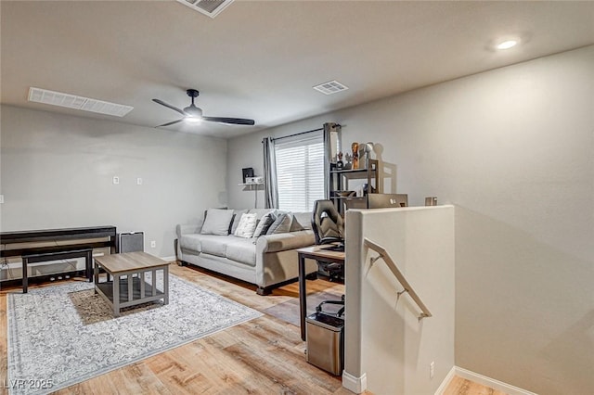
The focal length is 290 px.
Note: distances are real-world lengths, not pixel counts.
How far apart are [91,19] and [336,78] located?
2171 millimetres

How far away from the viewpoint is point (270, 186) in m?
5.45

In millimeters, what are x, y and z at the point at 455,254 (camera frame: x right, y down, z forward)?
(1664, 600, 3088)

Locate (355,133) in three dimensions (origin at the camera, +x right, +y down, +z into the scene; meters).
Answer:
(0.82, -0.90, 4.14)

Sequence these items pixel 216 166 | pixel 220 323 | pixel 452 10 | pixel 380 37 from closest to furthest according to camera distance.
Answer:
1. pixel 452 10
2. pixel 380 37
3. pixel 220 323
4. pixel 216 166

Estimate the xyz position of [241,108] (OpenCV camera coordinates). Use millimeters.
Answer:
(-802, -1288, 4266)

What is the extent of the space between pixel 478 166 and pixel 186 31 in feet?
9.64

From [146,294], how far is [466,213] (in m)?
3.72

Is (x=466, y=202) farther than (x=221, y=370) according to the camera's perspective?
Yes

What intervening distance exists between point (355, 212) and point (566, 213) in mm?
2023

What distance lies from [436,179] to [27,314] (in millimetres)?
4673

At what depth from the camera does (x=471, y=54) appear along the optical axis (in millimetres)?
2588

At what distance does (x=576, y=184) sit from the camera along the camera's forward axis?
246cm

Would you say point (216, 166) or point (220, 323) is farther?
point (216, 166)

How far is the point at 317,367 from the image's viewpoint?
222 cm

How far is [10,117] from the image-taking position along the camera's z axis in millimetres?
4180

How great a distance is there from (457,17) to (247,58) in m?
1.70

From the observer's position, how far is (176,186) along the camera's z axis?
5.87 m

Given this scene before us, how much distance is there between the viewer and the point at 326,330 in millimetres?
2121

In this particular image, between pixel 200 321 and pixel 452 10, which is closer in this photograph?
pixel 452 10

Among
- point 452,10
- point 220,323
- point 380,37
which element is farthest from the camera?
point 220,323

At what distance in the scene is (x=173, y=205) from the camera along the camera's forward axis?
5820mm

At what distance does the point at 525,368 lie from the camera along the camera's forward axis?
2.67 meters
